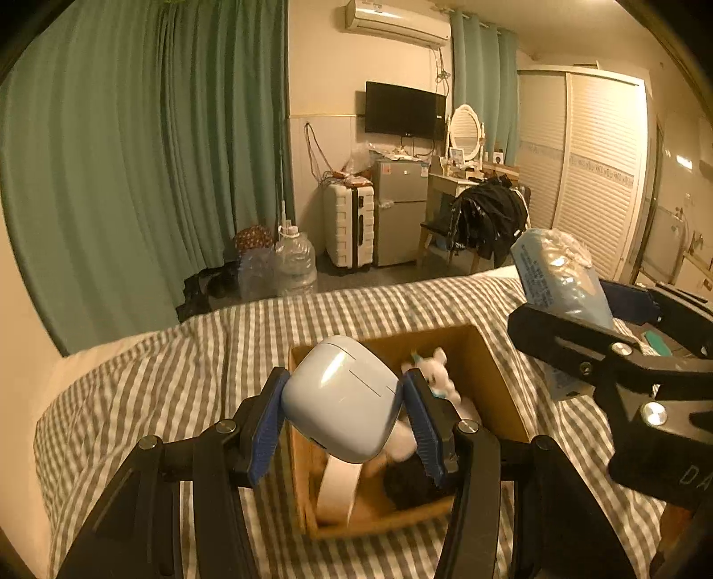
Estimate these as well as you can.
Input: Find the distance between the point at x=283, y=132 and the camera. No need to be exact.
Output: 68 in
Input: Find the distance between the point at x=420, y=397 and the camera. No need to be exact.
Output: 4 in
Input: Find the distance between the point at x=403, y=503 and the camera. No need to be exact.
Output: 10 in
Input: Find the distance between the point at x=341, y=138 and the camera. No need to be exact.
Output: 72 in
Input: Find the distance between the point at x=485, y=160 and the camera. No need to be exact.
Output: 83 in
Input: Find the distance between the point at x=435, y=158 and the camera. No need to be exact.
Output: 78 in
